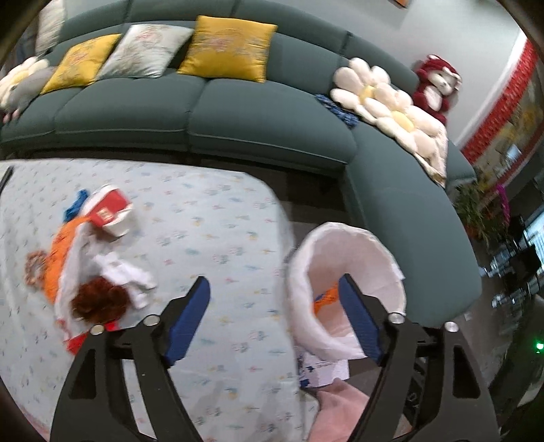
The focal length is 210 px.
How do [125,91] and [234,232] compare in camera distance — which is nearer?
[234,232]

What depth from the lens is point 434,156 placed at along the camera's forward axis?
930 millimetres

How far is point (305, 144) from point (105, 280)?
778 millimetres

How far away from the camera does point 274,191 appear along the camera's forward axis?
1076 mm

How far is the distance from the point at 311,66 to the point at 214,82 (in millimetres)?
595

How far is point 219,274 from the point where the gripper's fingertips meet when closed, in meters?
0.197

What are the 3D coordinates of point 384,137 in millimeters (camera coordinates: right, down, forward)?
(604, -448, 953)

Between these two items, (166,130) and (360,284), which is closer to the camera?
(360,284)

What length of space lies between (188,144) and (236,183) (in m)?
0.487

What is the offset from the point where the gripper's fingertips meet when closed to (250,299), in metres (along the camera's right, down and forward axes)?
(-0.034, 0.082, 0.166)

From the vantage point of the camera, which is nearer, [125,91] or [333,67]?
[125,91]

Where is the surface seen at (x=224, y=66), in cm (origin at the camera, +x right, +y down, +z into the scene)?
(-23.3, -74.5, 79.1)

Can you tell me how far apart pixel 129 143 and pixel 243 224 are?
2.244 ft

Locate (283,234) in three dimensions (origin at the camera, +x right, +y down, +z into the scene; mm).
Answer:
(20, 26, 394)

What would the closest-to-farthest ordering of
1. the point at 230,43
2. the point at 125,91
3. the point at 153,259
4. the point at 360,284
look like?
the point at 153,259 < the point at 360,284 < the point at 125,91 < the point at 230,43

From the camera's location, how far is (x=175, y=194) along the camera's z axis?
360 mm

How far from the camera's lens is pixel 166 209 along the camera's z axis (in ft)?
1.104

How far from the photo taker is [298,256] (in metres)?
0.326

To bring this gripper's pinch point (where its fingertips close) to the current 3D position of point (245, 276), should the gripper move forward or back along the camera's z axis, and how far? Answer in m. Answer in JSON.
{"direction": "forward", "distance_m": 0.184}

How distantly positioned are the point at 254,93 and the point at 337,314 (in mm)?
886

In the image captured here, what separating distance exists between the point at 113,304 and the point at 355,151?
3.132 ft

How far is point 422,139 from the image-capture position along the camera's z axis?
94.2 cm

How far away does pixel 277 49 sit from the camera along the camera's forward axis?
894 millimetres

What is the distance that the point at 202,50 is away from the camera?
0.734m

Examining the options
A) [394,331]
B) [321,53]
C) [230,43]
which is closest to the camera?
[394,331]

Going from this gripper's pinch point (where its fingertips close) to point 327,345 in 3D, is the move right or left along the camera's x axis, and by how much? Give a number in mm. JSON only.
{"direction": "right", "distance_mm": 78}

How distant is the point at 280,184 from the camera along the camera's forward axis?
111.7 cm
